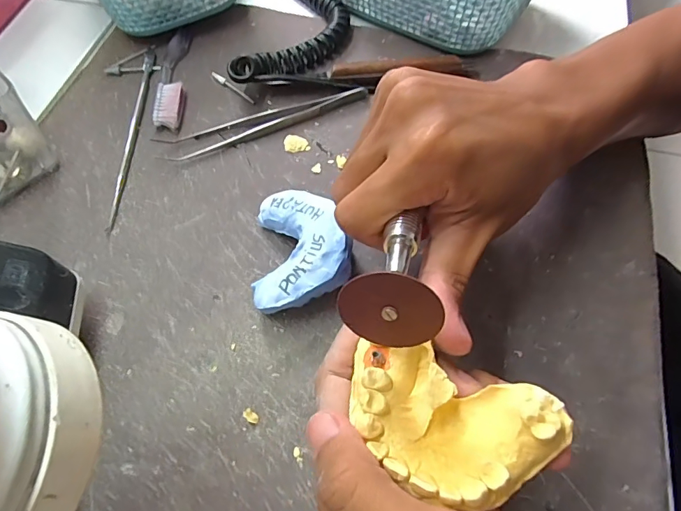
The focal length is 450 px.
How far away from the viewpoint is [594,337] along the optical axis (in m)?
0.240

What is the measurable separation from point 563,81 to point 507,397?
0.513ft

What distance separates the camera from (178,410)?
21.6 centimetres

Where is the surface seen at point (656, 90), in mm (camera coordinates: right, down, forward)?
(173, -91, 258)

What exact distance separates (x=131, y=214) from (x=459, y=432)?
21.6cm

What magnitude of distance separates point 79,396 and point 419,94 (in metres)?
0.150

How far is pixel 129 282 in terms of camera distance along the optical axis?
246mm

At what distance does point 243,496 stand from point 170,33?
31.6 cm

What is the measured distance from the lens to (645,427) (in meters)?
0.220

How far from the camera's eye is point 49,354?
4.15 inches

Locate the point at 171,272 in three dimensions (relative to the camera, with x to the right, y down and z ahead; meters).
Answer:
(-0.096, 0.010, 0.249)

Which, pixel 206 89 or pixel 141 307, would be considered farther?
pixel 206 89

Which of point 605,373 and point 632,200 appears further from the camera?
point 632,200

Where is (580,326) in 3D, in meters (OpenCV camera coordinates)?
(0.122, 0.036, 0.243)

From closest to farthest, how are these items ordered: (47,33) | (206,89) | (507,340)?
(507,340)
(206,89)
(47,33)

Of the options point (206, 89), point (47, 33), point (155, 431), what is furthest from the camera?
point (47, 33)

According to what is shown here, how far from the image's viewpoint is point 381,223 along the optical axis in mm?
182

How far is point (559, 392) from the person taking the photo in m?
0.223

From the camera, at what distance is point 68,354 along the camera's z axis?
11.1 centimetres

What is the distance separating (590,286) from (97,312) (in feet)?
0.874

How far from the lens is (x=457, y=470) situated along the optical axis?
14.7 centimetres

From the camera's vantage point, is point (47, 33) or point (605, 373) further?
point (47, 33)

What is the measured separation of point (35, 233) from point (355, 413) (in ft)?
0.724
